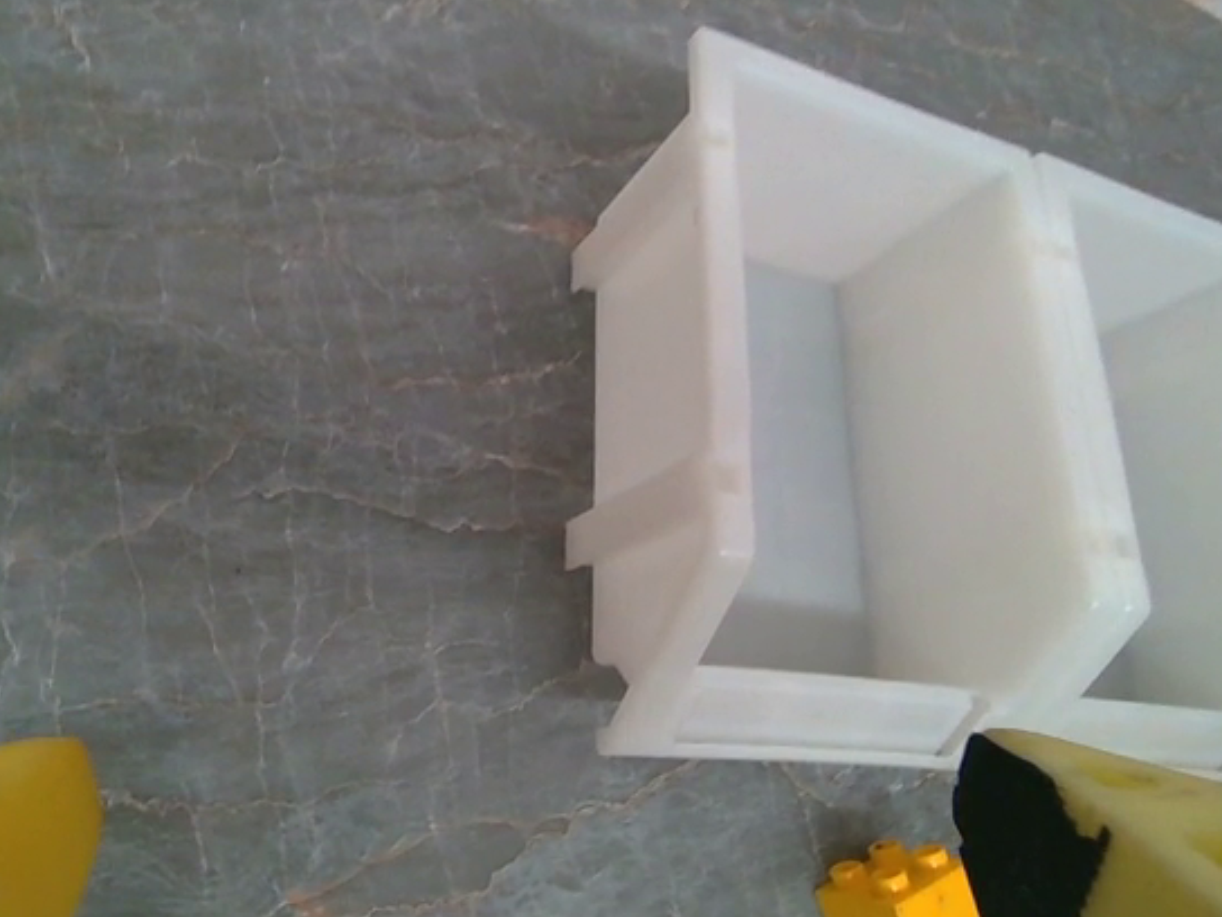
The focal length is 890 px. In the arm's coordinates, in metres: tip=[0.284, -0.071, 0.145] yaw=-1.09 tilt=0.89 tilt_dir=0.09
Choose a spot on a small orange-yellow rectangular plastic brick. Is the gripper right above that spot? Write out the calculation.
Small orange-yellow rectangular plastic brick: at (901, 911)
Spot straight below the gripper: (288, 776)
Gap right in the image ≈ 0.153 m
Gap up in the image ≈ -0.035 m
Image right, in the arm's axes = (cos(yaw), sin(yaw)) = (cos(-1.09), sin(-1.09)) = (0.462, -0.887)
Image up, in the arm's axes = (-sin(yaw), cos(yaw)) = (0.887, 0.462)
Move = gap right × image right + gap up × image up = 0.153 × (0.462, -0.887) + (-0.035) × (0.887, 0.462) = (0.040, -0.152) m
New position = tip + move = (0.284, -0.071) + (0.040, -0.152) = (0.324, -0.223) m
Length of the move = √(0.040² + (-0.152)²) = 0.157 m
Lined up (within 0.02 m)? 0.157 ≥ 0.02, so no
